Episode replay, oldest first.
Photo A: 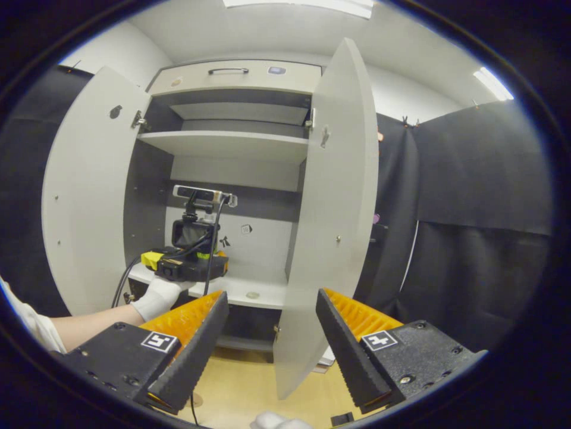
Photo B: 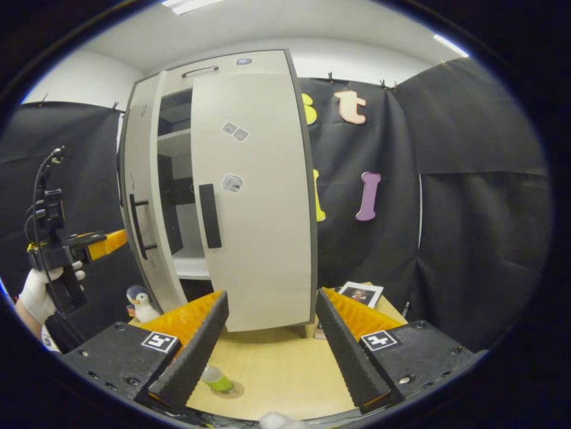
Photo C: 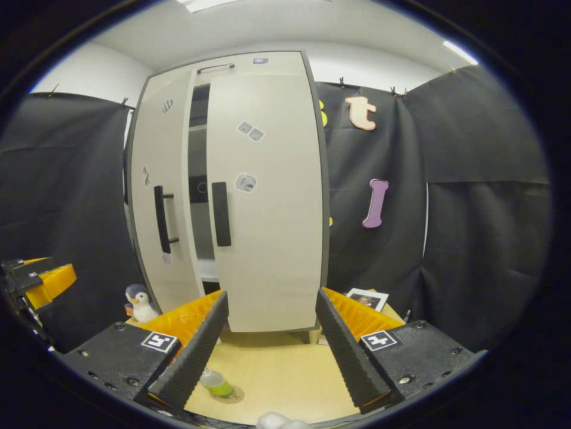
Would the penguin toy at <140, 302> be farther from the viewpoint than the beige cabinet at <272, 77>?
yes

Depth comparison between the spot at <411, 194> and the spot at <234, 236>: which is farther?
the spot at <411, 194>

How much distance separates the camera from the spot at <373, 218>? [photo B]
90.6 cm

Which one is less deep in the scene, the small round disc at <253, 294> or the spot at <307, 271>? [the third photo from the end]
the spot at <307, 271>

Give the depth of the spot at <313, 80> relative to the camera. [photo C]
33.8 cm

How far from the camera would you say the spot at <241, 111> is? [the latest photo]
33.0 cm

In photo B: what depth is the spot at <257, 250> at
38.7 cm

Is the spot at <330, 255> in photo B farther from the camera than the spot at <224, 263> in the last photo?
yes

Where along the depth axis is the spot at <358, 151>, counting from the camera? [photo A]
16.0 cm

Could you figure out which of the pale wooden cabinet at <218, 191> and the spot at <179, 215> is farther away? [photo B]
the spot at <179, 215>

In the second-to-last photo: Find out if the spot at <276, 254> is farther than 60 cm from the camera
no

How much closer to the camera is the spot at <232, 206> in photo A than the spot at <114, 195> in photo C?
10.2 cm

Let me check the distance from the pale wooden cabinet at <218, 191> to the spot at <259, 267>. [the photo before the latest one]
20.1 cm

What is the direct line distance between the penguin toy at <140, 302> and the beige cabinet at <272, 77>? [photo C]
82.1 cm

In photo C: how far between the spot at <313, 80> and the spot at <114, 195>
102.8 cm

